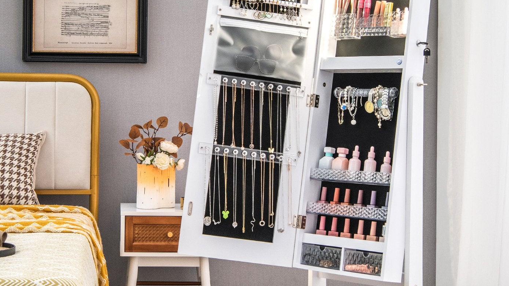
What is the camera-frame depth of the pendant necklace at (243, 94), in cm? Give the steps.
Edges: (243, 80), (243, 147)
Actual span across the line of sight ≈ 26.4 cm
Span in the image = 147 - 80 = 67 px
Focal length ≈ 650 px
Depth = focal length × actual span / span in the image = 650 × 26.4 / 67 = 256.1 cm
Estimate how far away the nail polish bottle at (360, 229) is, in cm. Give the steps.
Edges: (361, 219), (358, 239)
Actual span across the line of sight ≈ 7.7 cm
Span in the image = √((361 - 358)² + (239 - 219)²) = 20 px
Depth = focal length × actual span / span in the image = 650 × 7.7 / 20 = 250.2 cm
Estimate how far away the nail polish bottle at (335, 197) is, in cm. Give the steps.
Edges: (335, 187), (334, 204)
Actual span across the line of sight ≈ 6.6 cm
Span in the image = √((335 - 334)² + (204 - 187)²) = 17 px
Depth = focal length × actual span / span in the image = 650 × 6.6 / 17 = 252.4 cm
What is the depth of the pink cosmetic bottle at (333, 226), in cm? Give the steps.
Edges: (333, 217), (333, 236)
Actual span across the line of sight ≈ 7.5 cm
Span in the image = 236 - 217 = 19 px
Depth = focal length × actual span / span in the image = 650 × 7.5 / 19 = 256.6 cm
